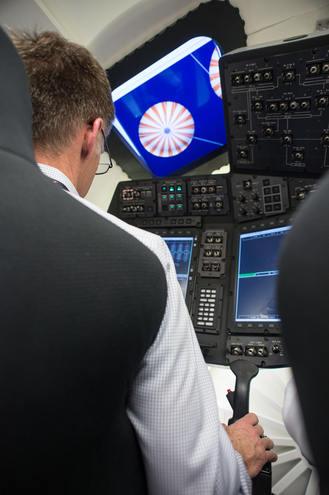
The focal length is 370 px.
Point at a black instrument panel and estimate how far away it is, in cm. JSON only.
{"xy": [223, 253], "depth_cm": 99.5}
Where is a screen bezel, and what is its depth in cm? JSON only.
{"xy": [235, 274], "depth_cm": 94.6}
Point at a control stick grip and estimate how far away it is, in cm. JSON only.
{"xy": [242, 387], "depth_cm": 75.8}
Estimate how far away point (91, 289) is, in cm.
39.7
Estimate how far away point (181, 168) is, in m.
1.376
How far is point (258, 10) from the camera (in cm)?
102.6
